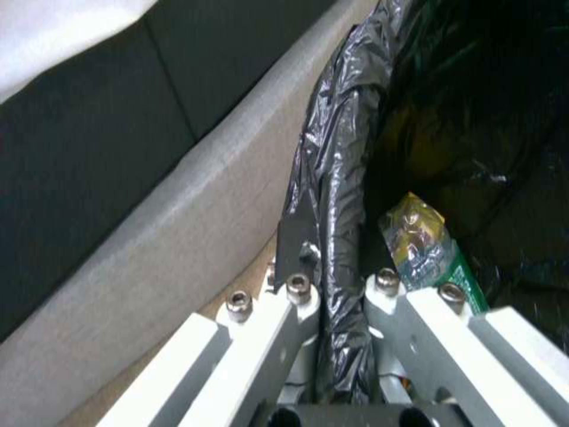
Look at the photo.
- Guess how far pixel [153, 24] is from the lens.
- 26.6 centimeters
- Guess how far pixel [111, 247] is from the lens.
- 30.6 centimeters
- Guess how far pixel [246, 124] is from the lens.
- 36.8 centimeters
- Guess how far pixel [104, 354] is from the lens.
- 36.5 centimeters
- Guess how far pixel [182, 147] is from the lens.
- 33.7 centimeters
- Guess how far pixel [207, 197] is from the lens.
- 35.0 centimeters
